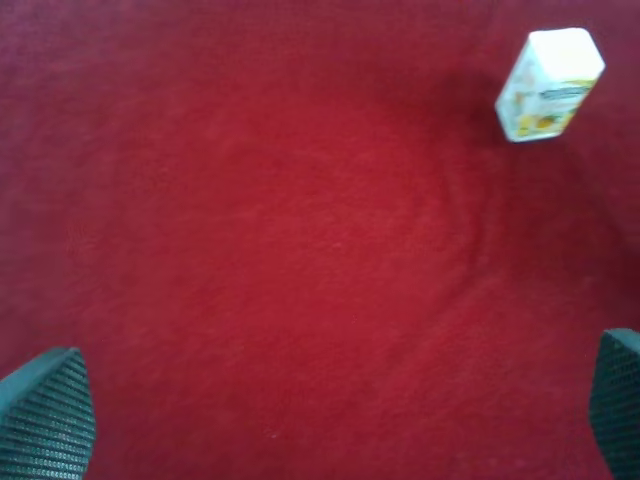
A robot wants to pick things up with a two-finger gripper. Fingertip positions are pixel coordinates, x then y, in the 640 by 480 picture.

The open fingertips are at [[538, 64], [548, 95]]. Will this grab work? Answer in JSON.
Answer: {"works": false, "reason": "too_narrow"}

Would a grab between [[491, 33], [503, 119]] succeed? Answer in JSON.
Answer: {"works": false, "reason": "slips"}

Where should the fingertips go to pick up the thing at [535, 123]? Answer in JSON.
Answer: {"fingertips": [[521, 40], [580, 121]]}

